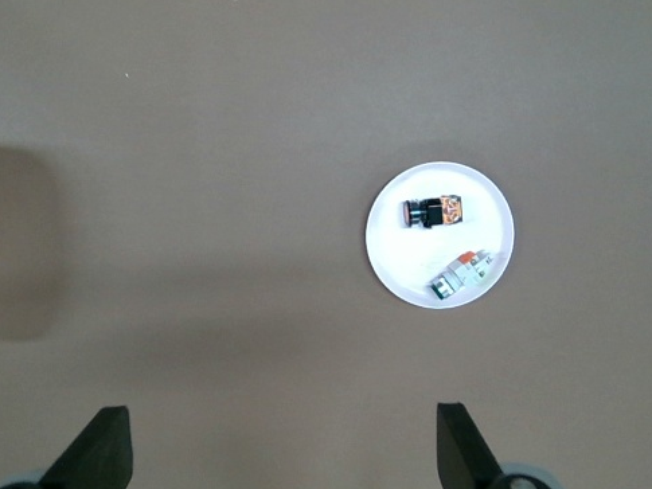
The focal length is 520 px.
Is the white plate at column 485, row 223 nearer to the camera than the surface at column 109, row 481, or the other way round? the surface at column 109, row 481
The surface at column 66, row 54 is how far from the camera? around 64 cm
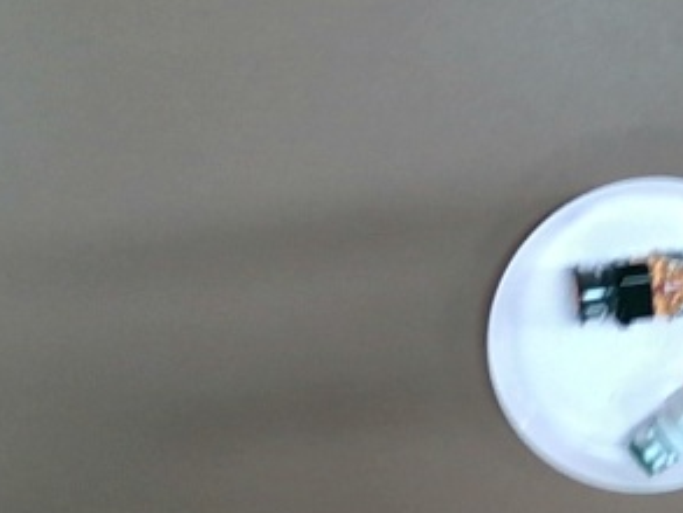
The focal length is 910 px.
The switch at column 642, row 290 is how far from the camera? around 49 cm
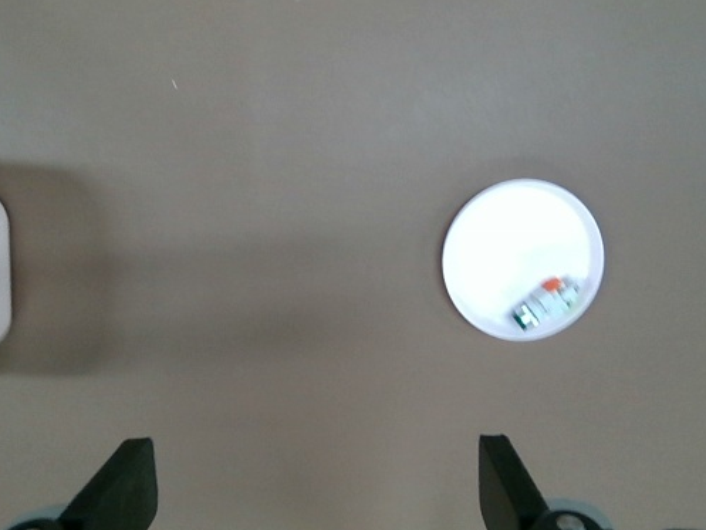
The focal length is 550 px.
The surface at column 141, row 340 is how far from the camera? around 66 cm
